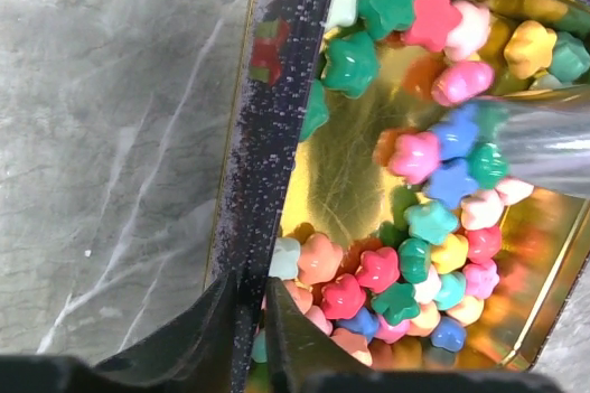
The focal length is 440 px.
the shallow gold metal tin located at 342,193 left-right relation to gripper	right
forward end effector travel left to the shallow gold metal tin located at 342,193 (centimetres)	5.9
